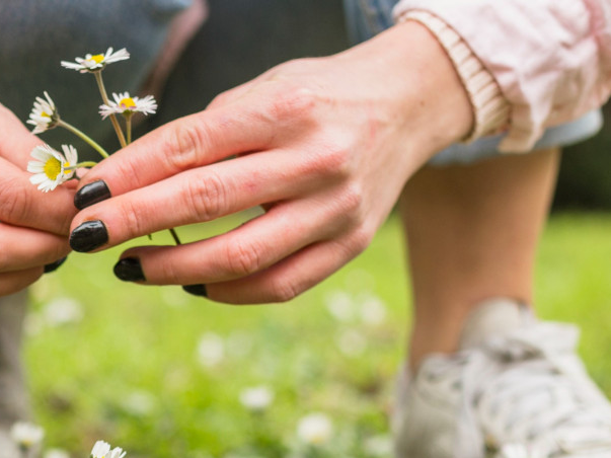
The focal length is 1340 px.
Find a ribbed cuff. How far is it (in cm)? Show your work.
Location: (469, 76)
Endpoints: (418, 9), (502, 130)
Size in the image = sqrt((502 - 418)**2 + (130 - 9)**2) = 147 px
Real size ~ 6.1 cm
Distance = focal length * real size / size in the image = 1340 * 6.1 / 147 = 55.6 cm
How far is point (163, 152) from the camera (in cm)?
49.9
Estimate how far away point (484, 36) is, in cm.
54.4
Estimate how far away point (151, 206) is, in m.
0.49
